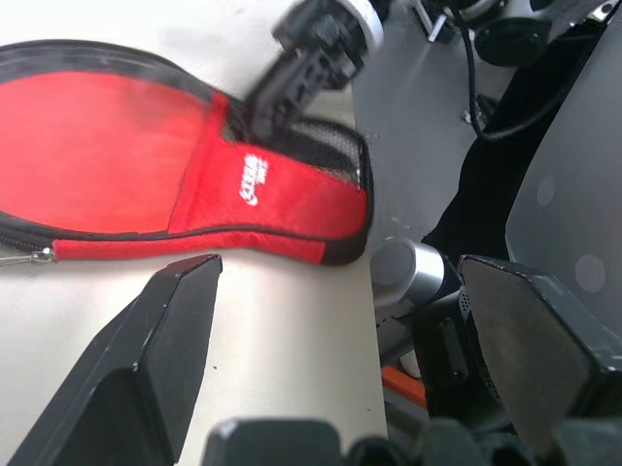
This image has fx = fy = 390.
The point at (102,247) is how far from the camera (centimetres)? Close to 18.0 centimetres.
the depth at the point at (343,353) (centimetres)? Around 21.9 centimetres.
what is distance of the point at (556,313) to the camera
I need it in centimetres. The depth is 6.7 centimetres.
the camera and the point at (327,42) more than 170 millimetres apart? yes
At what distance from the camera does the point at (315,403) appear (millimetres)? I'd say 189 millimetres.
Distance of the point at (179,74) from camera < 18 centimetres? no
